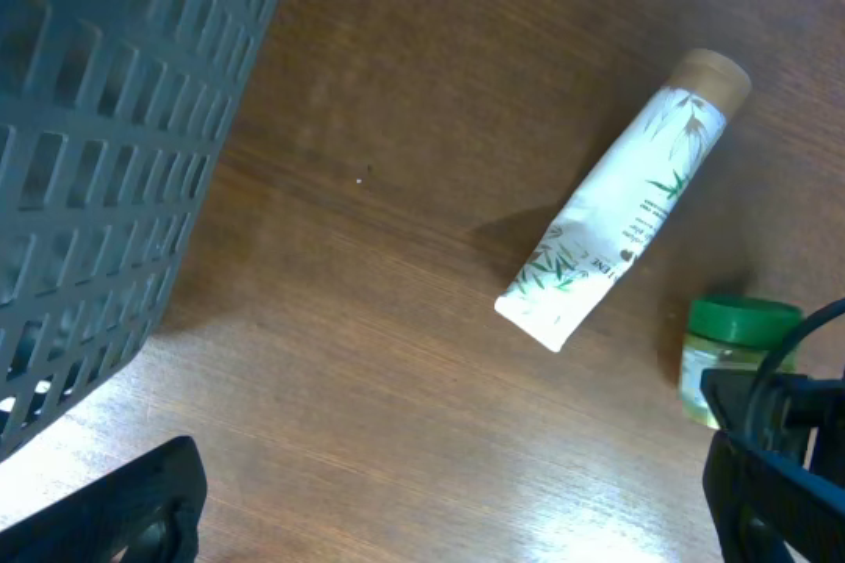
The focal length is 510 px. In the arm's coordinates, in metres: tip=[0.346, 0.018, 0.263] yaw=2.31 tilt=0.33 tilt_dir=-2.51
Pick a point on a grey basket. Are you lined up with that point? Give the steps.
Grey basket: at (100, 80)
Going straight down, the gripper lands at: (443, 281)
Error right in the image: about -0.122 m
Error up in the image: about 0.093 m
Image right, in the arm's axes = (cos(yaw), sin(yaw)) = (cos(2.31), sin(2.31)) = (-0.674, 0.739)
Image up, in the arm's axes = (-sin(yaw), cos(yaw)) = (-0.739, -0.674)
Move = error right * image right + error up * image up = -0.122 * (-0.674, 0.739) + 0.093 * (-0.739, -0.674) = (0.014, -0.153) m
Target = tip + move = (0.346, 0.018) + (0.014, -0.153) = (0.360, -0.135) m
Distance to move = sqrt(0.014^2 + (-0.153)^2) = 0.154 m
Lined up (within 0.02 m)? 0.154 >= 0.02, so no
